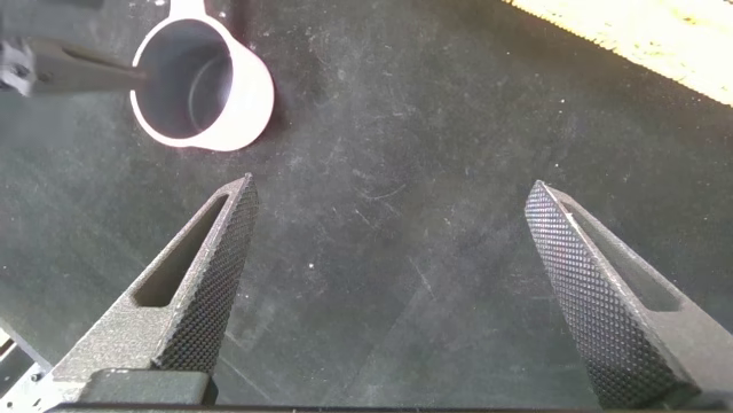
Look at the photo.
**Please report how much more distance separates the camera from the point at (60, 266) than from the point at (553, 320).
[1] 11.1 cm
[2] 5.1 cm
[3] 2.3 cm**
1

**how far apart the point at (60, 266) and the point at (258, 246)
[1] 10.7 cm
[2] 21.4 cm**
2

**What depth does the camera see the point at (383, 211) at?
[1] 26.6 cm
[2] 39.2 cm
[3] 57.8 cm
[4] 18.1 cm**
1

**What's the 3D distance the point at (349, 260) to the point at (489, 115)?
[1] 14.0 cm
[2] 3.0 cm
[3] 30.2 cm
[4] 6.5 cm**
1

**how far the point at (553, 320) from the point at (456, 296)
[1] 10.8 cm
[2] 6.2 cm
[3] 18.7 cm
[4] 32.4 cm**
2

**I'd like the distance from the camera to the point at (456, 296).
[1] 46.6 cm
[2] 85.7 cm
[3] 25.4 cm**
3

